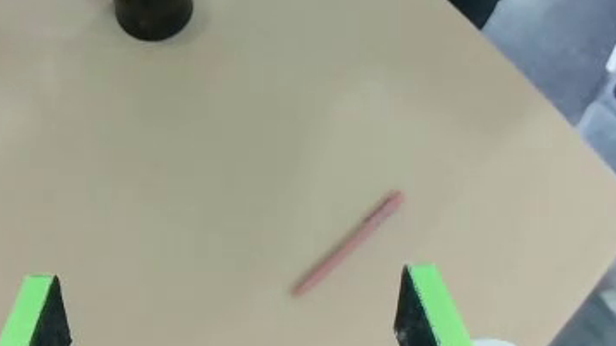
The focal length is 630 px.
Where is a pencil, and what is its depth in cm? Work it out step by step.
Location: (396, 197)
Opposite edges: (295, 295), (401, 194)
Apparent size = √((401 − 295)² + (295 − 194)²) = 146 px
Actual size ≈ 13.9 cm
Depth = focal length × actual size ÷ apparent size = 630 × 13.9 ÷ 146 = 60.0 cm
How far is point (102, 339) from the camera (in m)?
0.534
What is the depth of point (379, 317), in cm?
53.7
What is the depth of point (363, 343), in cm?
52.9
